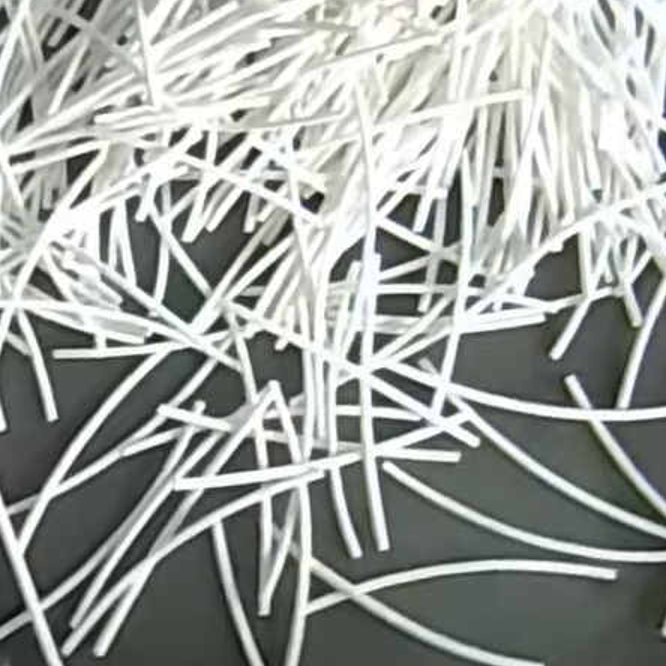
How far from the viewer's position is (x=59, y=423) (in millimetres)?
469

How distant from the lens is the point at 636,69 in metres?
0.494

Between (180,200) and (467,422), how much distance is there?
0.163 meters

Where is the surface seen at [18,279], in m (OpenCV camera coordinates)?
(-0.141, -0.024, 0.473)

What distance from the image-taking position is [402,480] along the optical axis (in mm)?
456

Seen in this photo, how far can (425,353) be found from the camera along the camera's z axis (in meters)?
0.466

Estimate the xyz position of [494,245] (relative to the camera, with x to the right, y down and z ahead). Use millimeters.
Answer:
(72, -39, 469)

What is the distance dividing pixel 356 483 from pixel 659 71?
0.804 feet

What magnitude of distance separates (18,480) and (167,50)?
0.201m

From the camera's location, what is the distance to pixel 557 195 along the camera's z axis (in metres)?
0.475

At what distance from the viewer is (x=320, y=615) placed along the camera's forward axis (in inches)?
17.61

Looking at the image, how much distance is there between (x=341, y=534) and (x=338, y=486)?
0.020m

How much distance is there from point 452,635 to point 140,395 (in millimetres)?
167

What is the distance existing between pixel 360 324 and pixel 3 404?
160mm

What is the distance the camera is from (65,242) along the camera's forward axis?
46.9 centimetres

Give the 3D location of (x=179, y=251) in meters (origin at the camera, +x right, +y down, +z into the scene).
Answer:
(-0.070, -0.038, 0.481)

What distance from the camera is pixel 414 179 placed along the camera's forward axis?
1.556 ft

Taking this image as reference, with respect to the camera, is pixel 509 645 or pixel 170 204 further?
pixel 170 204

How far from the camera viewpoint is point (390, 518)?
1.485ft
